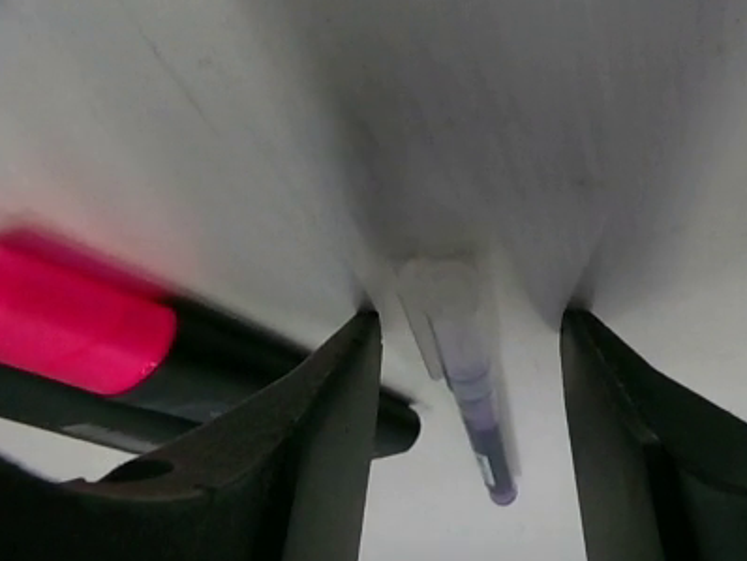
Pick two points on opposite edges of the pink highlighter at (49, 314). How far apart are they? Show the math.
Physical span ≈ 2.0 cm
Edges: (30, 372), (66, 265)
Apparent span = √((66 - 30)² + (372 - 265)²) = 113 px
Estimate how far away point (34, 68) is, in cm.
8.8
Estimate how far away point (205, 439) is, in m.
0.08
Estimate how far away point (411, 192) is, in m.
0.11
